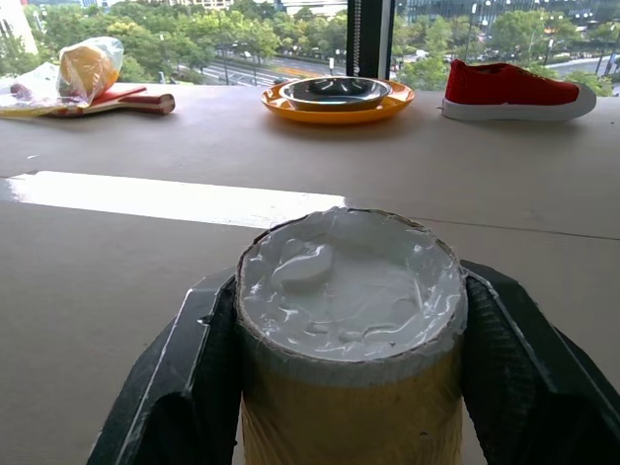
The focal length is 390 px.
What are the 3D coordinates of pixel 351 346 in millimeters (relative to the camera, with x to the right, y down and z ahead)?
(7, 20, 71)

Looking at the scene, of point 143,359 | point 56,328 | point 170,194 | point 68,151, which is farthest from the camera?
point 68,151

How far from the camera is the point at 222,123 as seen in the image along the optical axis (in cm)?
45.2

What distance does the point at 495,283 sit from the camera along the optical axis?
0.076m

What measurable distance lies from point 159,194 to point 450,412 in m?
0.267

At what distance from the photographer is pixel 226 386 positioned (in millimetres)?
73

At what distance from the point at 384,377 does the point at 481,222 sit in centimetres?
20.1

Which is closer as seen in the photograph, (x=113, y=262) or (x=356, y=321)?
(x=356, y=321)

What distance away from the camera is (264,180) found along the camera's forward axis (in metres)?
0.310

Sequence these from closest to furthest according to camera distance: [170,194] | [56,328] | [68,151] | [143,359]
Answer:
[143,359]
[56,328]
[170,194]
[68,151]

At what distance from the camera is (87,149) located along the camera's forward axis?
0.395 meters

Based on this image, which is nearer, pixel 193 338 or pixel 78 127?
pixel 193 338

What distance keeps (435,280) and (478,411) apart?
0.085 ft

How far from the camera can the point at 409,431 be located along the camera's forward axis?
0.244ft

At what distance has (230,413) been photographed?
0.246ft

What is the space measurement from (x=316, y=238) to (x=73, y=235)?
0.714ft

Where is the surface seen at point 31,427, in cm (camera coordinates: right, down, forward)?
(-10.1, 7.1, 14.0)

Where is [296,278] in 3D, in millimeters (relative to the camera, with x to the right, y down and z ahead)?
(-3, 10, 86)

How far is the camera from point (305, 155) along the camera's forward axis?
13.87 inches

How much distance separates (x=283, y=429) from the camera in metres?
0.076

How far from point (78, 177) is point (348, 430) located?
13.45 inches

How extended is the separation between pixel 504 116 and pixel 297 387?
0.468 metres

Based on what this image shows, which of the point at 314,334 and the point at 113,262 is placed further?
the point at 113,262
